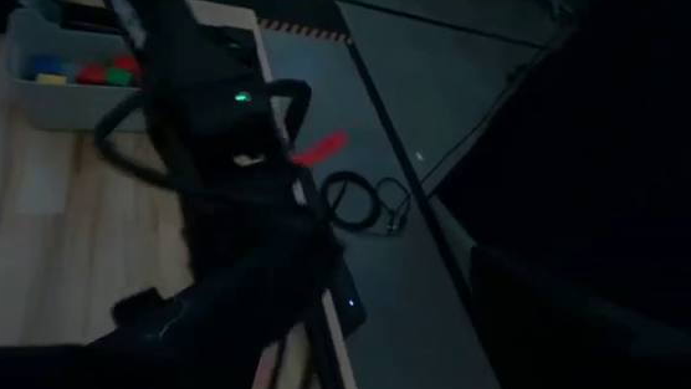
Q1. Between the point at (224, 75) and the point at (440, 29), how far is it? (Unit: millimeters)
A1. About 3264 millimeters

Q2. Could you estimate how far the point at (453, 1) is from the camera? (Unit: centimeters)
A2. About 361.6 centimeters

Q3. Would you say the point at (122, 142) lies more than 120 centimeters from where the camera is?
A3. No

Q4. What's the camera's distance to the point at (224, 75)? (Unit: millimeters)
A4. About 262 millimeters

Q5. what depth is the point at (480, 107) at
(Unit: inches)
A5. About 103.8 inches

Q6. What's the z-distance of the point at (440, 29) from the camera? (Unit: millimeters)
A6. About 3177 millimeters

